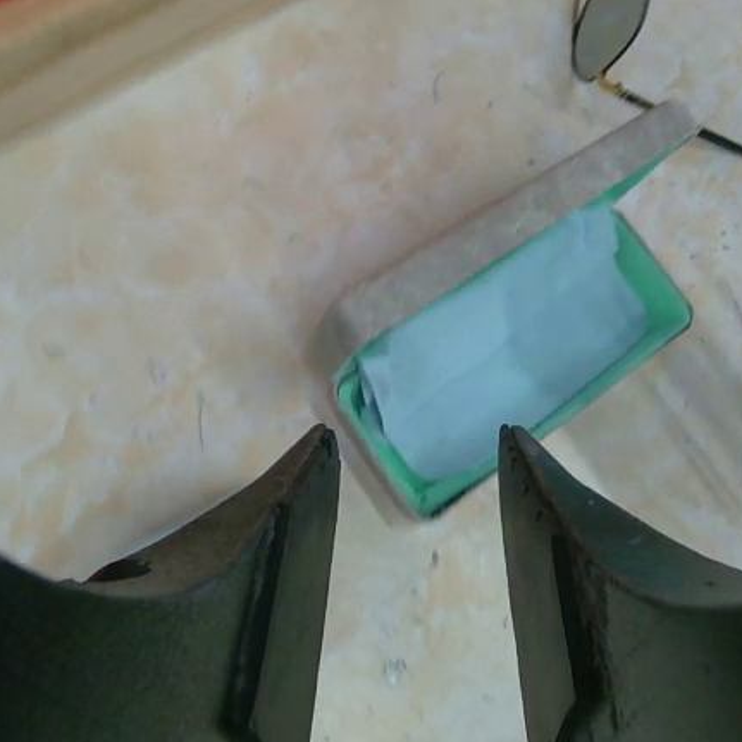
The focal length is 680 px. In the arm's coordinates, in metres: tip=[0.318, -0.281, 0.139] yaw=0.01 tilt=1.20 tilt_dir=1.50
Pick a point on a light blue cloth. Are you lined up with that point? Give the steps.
Light blue cloth: pixel (503, 348)
Spot straight below the gripper: (356, 504)
Gap right in the picture ≈ 0.061 m
Gap up in the picture ≈ 0.066 m
Picture right, in the arm's axes = (cos(yaw), sin(yaw)) = (cos(0.01), sin(0.01)) = (1.000, 0.010)
Picture up, in the arm's axes = (-sin(yaw), cos(yaw)) = (-0.010, 1.000)
Move = gap right × picture right + gap up × picture up = 0.061 × (1.000, 0.010) + 0.066 × (-0.010, 1.000) = (0.060, 0.067) m
Goal = tip + move = (0.318, -0.281) + (0.060, 0.067) = (0.378, -0.214) m
Distance to move = √(0.060² + 0.067²) = 0.090 m
Lined up (within 0.02 m)? 0.090 ≥ 0.02, so no
